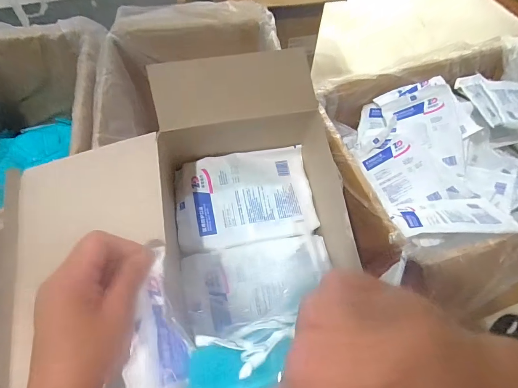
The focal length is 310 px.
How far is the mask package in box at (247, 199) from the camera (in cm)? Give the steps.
Edge pixels: (175, 213), (311, 189)
Real size ~ 18.9 cm
Size in the image = sqrt((311 - 175)**2 + (213 - 189)**2) = 138 px
Distance = focal length * real size / size in the image = 310 * 18.9 / 138 = 42.5 cm
